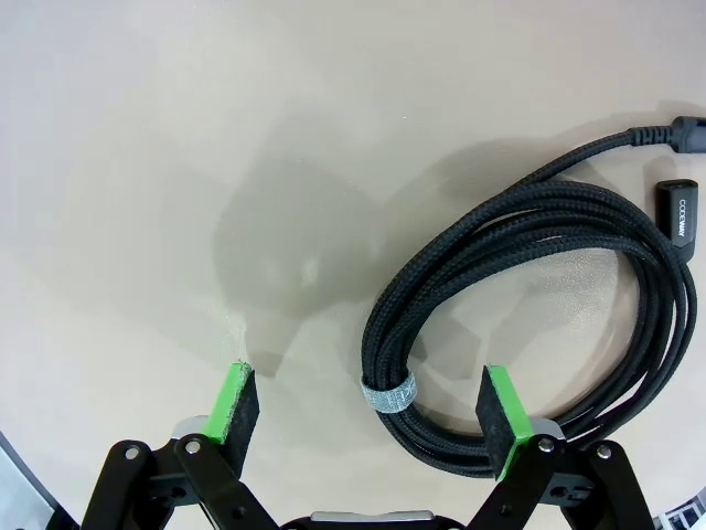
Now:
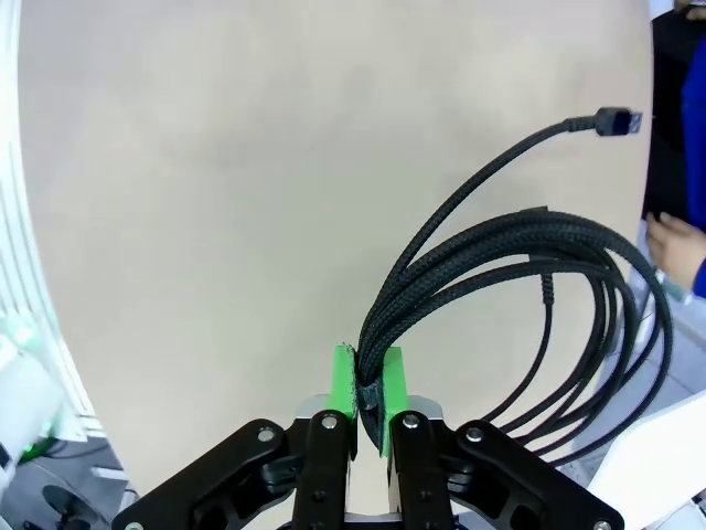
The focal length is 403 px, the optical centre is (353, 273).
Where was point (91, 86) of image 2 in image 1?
out of view
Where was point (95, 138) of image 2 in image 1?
out of view
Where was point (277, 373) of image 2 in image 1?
[163, 231]
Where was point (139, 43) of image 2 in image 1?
out of view
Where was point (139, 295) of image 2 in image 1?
out of view
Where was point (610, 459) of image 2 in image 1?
out of view
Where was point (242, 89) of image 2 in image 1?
out of view
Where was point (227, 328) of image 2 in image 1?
[57, 115]
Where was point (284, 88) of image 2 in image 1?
out of view
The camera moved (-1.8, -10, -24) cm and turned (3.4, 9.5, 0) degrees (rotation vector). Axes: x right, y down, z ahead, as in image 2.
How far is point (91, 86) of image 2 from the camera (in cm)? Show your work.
Match in image 1: out of view, so can't triangulate
Estimated depth: about 24.3 cm
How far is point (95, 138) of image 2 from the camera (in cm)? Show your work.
Match in image 1: out of view, so can't triangulate
Estimated depth: about 26.0 cm
